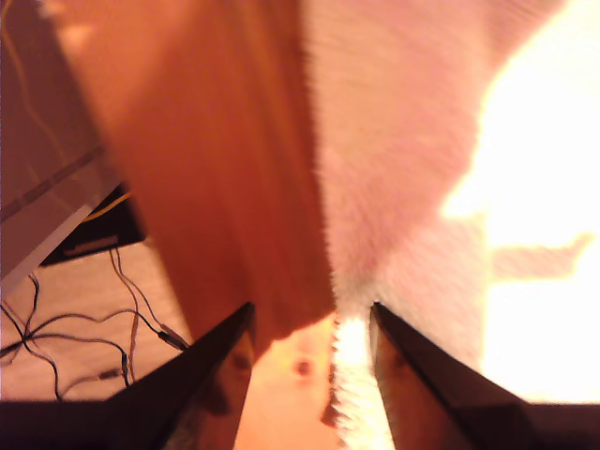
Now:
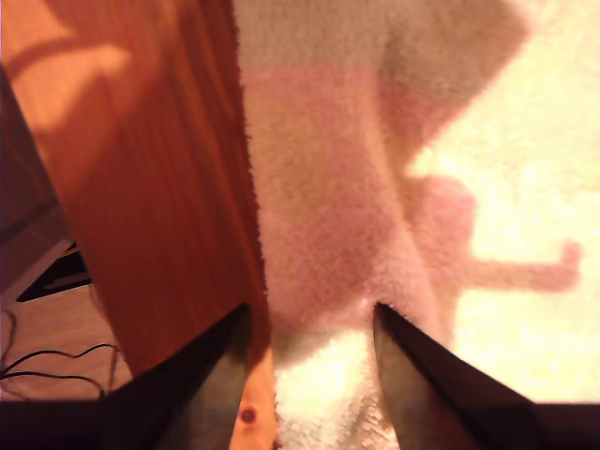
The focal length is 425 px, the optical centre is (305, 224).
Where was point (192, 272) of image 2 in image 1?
[248, 212]
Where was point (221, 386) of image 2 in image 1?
on the gripper
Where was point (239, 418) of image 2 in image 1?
[293, 370]
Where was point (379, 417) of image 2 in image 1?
hidden
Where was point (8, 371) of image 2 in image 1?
[33, 334]
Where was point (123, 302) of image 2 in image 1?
[173, 244]
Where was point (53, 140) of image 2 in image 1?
[98, 59]
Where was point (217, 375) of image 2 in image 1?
on the gripper
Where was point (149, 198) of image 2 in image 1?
[202, 128]
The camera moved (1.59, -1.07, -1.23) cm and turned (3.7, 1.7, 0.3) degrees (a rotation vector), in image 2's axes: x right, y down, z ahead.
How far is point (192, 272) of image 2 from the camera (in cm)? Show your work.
Same point in image 1: (248, 212)
Lens distortion: small
With the camera's turn undone = (248, 212) rotated by (-3.7, -1.7, -0.3) degrees = (235, 240)
Parallax in x = 235 - 192 = 43 px
Pixels from centre = 235 - 305 = -70 px
Depth = (focal length * move right - pixels from centre * move ahead) / parallax = (425 * 1.59 - (-70) * (-1.23)) / 43 = (675.75 - 86.1) / 43 = 589.65 / 43 = 13.7 cm
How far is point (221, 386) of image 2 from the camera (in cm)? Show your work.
Same point in image 1: it moves with the camera, so can't triangulate
Estimated depth ~ 9.9 cm
